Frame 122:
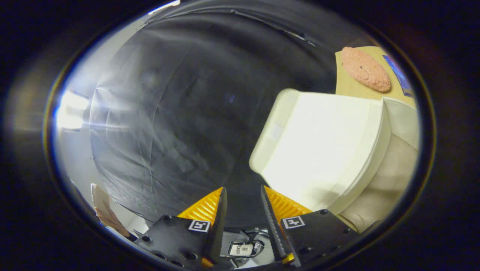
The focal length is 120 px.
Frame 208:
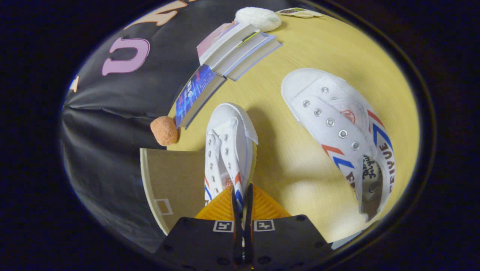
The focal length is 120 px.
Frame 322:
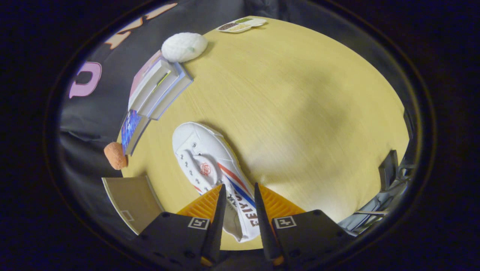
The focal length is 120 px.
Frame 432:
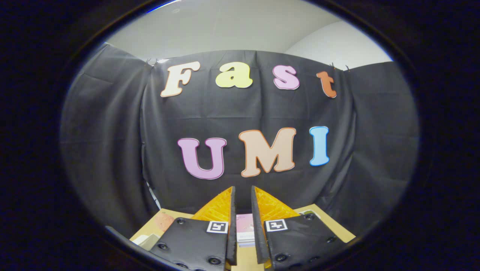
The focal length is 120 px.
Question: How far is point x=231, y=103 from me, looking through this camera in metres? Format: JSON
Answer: {"answer_m": 0.754}

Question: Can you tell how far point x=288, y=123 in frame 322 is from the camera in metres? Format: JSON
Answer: {"answer_m": 0.176}

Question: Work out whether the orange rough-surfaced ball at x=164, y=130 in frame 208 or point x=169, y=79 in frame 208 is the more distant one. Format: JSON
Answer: {"answer": "point x=169, y=79 in frame 208"}

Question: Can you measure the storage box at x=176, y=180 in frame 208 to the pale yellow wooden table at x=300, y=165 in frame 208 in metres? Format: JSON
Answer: {"answer_m": 0.239}

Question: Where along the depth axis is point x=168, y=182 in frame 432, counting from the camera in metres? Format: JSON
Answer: {"answer_m": 0.737}

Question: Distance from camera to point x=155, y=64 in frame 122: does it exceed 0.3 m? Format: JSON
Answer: {"answer": true}

